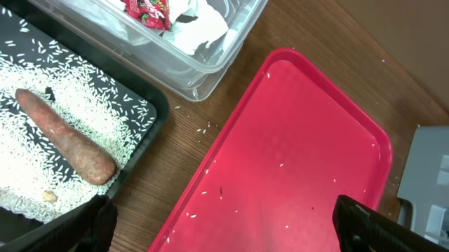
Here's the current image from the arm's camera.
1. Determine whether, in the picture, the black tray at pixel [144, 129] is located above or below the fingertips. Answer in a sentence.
In the picture, the black tray at pixel [144, 129] is above the fingertips.
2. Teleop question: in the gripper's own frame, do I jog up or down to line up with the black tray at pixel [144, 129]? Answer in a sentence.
For pointing at the black tray at pixel [144, 129], the required vertical shift in the gripper frame is down.
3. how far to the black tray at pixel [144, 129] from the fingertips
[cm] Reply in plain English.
Straight-line range from the fingertips to the black tray at pixel [144, 129]: 21 centimetres.
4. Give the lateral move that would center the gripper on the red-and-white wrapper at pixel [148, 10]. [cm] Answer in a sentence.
Taken left-right from the claw, the red-and-white wrapper at pixel [148, 10] is located 9 centimetres to the left.
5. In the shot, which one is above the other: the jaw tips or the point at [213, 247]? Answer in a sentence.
The jaw tips appear above the point at [213, 247] in the shot.
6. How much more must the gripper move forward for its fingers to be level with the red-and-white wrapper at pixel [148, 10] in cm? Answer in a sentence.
The gripper's remaining advance to be level with the red-and-white wrapper at pixel [148, 10] is 22 centimetres.
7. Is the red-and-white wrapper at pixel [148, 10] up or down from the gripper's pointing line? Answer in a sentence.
For pointing at the red-and-white wrapper at pixel [148, 10], the required vertical shift in the gripper frame is up.
